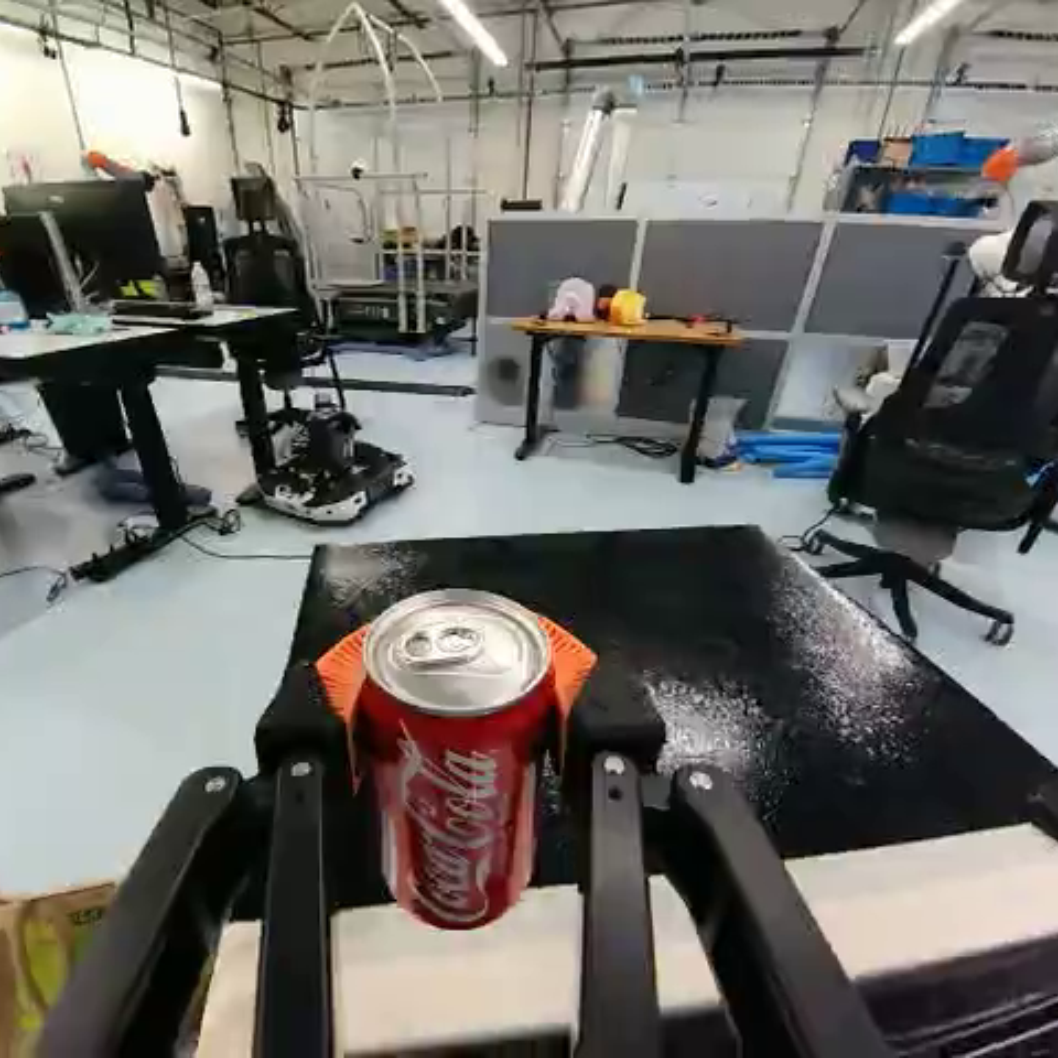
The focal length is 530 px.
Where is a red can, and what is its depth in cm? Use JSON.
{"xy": [455, 816], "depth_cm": 15.7}
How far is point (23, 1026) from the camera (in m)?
0.723
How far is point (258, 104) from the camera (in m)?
6.653
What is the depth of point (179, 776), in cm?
119.9
